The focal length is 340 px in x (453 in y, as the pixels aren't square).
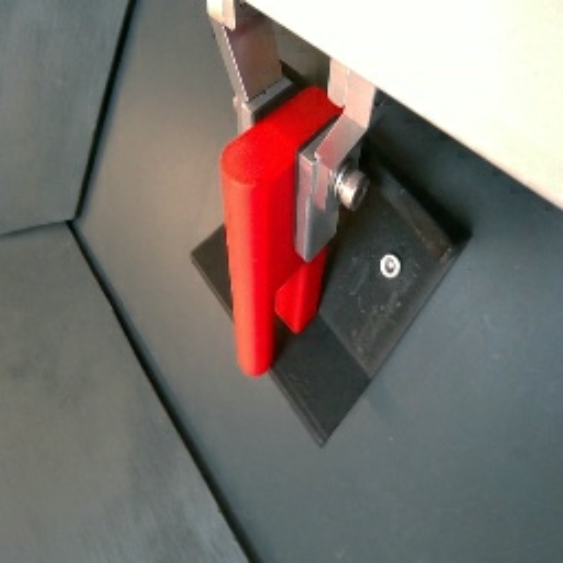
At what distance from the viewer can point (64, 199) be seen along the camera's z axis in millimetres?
344

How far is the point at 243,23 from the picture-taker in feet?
0.384

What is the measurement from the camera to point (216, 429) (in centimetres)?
27.4

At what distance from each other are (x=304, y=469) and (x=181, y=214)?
171mm

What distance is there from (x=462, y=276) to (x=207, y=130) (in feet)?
0.603

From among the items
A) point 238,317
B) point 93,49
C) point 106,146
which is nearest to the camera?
point 238,317

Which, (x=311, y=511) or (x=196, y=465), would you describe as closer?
(x=311, y=511)

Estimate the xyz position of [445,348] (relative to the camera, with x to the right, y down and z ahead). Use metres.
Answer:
(0.088, 0.026, 0.177)

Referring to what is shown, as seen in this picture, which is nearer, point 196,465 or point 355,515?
point 355,515

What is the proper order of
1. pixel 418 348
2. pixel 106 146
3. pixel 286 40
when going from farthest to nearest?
pixel 106 146 > pixel 286 40 > pixel 418 348

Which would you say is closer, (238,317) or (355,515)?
(238,317)

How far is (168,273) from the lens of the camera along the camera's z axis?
29.0cm

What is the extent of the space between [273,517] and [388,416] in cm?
11.1

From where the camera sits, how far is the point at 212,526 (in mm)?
261

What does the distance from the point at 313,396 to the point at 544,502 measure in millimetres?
113

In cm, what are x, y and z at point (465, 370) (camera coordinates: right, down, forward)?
(9.6, 3.4, 17.3)

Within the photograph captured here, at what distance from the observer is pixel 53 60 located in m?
0.292

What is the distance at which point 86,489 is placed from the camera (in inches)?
10.75

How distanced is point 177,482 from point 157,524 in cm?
2.6

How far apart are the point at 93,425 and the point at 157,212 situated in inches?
5.79

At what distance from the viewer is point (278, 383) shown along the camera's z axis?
193mm

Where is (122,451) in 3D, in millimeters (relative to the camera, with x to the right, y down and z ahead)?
(-127, 106, 282)

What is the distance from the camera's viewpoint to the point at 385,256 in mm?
177
